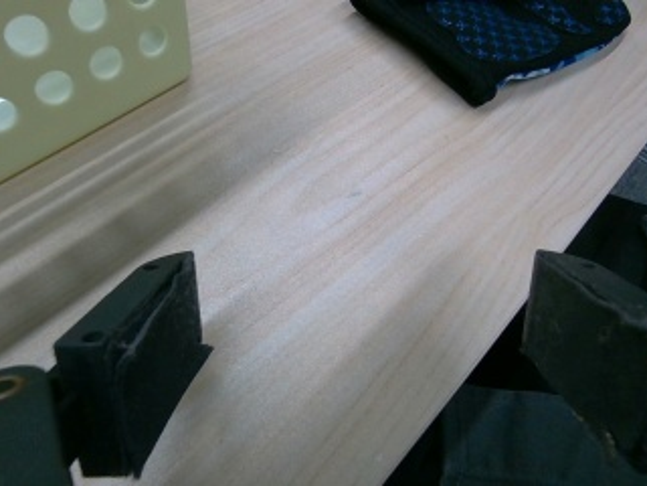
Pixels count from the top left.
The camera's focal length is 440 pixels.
So how far away from us is point x=172, y=377 in this picture, in metres? Reply in plain English.
The camera sees point x=172, y=377 at a depth of 0.080 m.
From this vantage point, how far off is the pale yellow perforated basket at x=23, y=92, in metres? Reply in plain English.
Looking through the camera, the pale yellow perforated basket at x=23, y=92 is about 0.105 m away.
depth from camera for point x=427, y=329
Report lengths in metres. Reply in plain English.
Point x=427, y=329 lies at roughly 0.118 m from the camera.
how far apart the pale yellow perforated basket at x=23, y=92 and point x=522, y=59
Report lengths in metres. Reply in plain English.
The Euclidean distance from the pale yellow perforated basket at x=23, y=92 to point x=522, y=59 measures 0.163 m.
0.21 m — is point x=522, y=59 closer than that to the camera?
Yes.
Camera-to-point x=219, y=59 range, in metres? Reply in plain English.
The camera is separated from point x=219, y=59 by 0.156 m.
depth from camera for point x=403, y=100
Report lengths in metres. Reply in plain English.
In camera coordinates, point x=403, y=100 has a depth of 0.158 m.
Which one's further back, point x=172, y=401 or point x=318, y=128? Reply in plain English.
Of point x=172, y=401 and point x=318, y=128, the camera is farther from point x=318, y=128.
